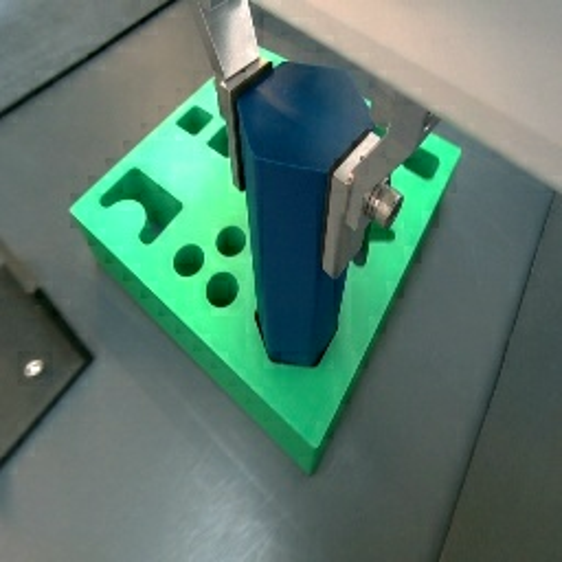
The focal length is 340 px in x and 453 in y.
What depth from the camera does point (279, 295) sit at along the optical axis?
16.4 centimetres

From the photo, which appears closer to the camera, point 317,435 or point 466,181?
point 317,435

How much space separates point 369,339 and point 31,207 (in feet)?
1.11

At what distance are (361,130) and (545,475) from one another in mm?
182

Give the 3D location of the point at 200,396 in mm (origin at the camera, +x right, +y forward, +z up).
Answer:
(-55, 253, -64)

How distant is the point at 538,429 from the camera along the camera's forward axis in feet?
0.68

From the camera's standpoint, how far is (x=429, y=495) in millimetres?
222

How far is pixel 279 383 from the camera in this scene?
0.20 m

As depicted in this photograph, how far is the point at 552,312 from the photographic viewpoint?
248mm

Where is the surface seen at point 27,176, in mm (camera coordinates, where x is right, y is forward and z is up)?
(-264, 362, 83)

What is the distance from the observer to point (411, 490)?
0.22 metres

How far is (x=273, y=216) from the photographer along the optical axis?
0.444 ft

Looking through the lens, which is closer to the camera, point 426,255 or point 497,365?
point 497,365

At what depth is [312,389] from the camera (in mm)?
202

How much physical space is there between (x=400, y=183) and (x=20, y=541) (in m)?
0.33

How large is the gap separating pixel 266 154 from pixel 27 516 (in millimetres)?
237

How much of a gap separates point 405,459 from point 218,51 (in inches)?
8.55

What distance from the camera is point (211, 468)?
231 mm

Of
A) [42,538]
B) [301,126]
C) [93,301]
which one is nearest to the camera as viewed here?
[301,126]

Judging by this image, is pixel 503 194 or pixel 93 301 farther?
pixel 503 194

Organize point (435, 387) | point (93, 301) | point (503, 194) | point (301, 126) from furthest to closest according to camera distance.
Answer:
1. point (503, 194)
2. point (93, 301)
3. point (435, 387)
4. point (301, 126)

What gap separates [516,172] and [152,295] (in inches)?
14.53

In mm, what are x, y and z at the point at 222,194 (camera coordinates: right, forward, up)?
(-41, 274, 52)
